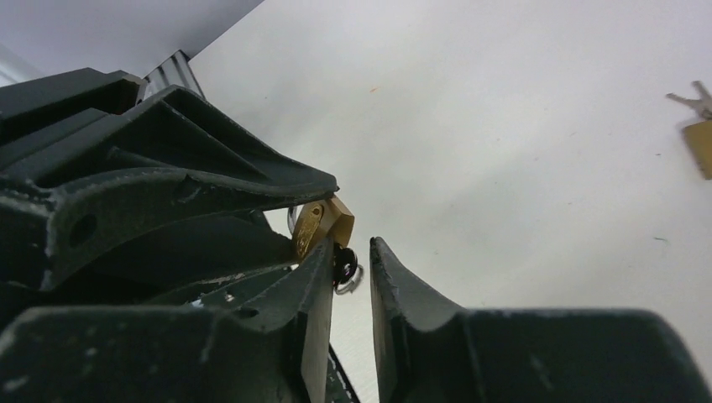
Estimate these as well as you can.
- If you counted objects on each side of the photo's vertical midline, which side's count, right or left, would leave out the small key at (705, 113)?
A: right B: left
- B
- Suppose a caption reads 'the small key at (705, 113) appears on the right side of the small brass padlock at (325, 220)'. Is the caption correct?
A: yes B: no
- A
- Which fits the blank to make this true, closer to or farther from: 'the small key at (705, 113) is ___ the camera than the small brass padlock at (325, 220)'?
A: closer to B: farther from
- B
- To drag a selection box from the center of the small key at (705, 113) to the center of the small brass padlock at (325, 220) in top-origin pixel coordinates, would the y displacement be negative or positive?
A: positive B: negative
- A
